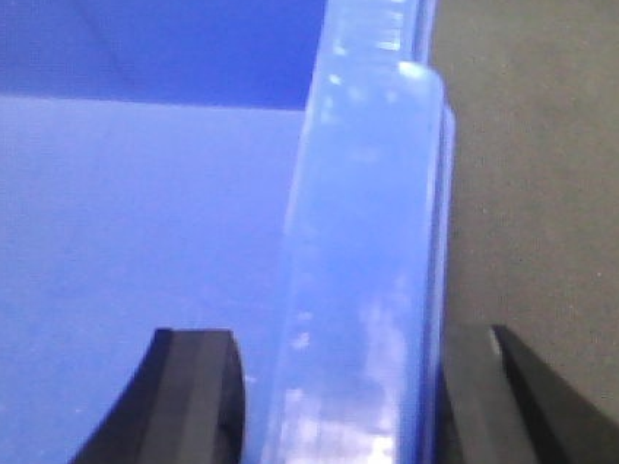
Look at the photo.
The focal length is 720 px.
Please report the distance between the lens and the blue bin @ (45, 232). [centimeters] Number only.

30.8

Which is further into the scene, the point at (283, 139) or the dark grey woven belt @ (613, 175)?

dark grey woven belt @ (613, 175)

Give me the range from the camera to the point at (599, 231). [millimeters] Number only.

605

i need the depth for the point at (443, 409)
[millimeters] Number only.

95

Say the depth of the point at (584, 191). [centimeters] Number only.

63.4

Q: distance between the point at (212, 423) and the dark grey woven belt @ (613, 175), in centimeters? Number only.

63.0

